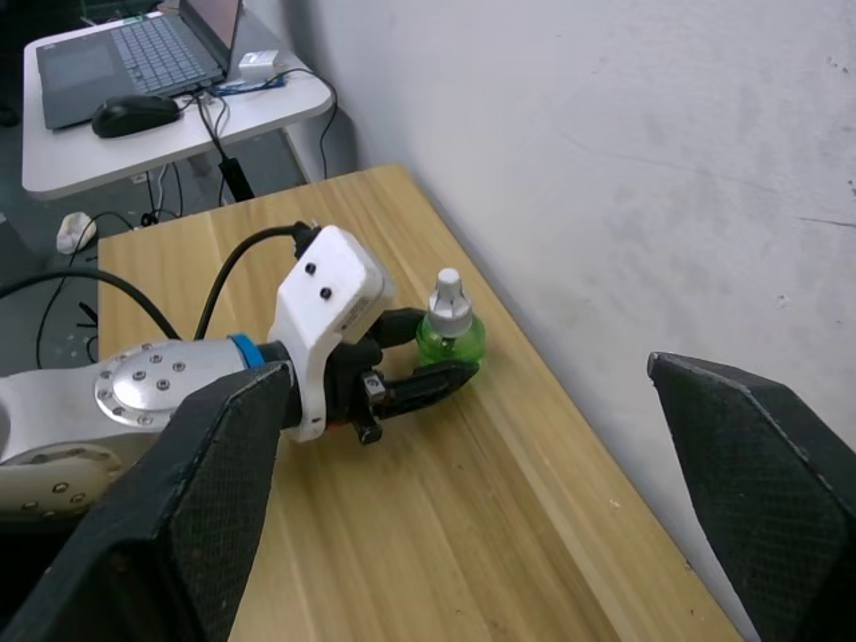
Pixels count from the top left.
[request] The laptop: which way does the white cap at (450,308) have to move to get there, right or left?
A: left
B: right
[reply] A
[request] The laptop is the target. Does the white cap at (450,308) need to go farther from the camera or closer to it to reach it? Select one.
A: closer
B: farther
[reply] B
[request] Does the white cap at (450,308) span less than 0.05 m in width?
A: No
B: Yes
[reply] B
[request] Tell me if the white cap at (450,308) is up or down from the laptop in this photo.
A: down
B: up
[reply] A
